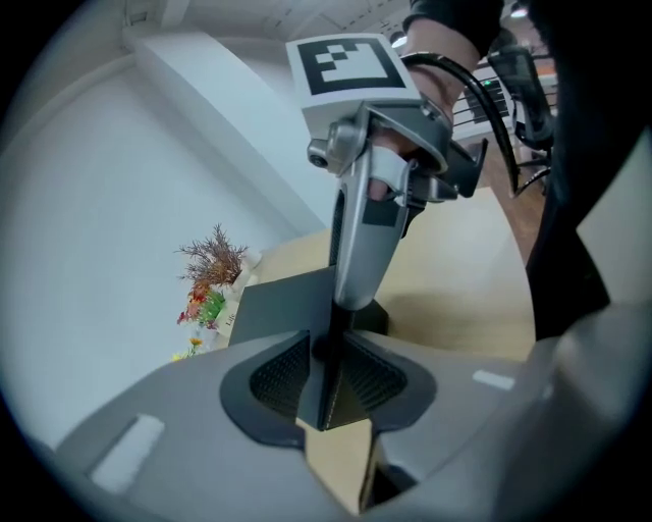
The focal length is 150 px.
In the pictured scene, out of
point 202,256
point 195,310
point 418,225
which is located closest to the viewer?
point 418,225

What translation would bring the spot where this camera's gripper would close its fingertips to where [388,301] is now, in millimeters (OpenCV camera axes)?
(80, 6, 93)

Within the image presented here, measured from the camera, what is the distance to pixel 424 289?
0.180 m

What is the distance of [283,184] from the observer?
2.673 feet

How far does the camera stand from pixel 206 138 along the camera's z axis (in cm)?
65.9

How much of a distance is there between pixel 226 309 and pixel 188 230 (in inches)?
22.01

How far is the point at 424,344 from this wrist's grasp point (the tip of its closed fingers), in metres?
0.115

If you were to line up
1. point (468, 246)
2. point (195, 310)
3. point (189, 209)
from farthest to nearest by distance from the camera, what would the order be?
point (189, 209), point (195, 310), point (468, 246)

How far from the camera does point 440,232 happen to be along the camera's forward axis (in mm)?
208

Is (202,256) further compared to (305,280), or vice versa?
(202,256)

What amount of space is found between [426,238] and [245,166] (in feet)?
3.382

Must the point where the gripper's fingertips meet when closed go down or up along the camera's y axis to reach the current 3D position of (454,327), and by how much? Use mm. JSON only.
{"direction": "down", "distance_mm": 21}

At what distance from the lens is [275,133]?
0.749 metres

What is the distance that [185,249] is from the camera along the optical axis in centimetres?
38.5

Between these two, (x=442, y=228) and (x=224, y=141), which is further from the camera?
(x=224, y=141)

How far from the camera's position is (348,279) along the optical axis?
0.084 metres

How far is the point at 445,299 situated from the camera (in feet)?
0.506

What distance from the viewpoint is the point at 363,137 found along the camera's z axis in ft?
0.198

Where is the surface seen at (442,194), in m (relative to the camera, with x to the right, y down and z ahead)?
(0.073, -0.041, 0.079)

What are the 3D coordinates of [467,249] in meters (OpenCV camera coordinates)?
(0.192, -0.014, 0.165)

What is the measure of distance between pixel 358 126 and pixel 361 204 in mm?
39

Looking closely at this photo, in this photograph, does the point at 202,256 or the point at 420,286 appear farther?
the point at 202,256

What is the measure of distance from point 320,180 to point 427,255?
3.083 feet

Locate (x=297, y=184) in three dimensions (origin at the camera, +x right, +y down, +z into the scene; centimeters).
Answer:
(-16.7, -44.6, 84.4)

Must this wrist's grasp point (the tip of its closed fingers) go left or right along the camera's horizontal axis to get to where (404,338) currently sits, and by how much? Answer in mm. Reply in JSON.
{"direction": "right", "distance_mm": 86}

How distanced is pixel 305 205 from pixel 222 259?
58.5 centimetres

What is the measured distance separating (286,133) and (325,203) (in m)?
0.531
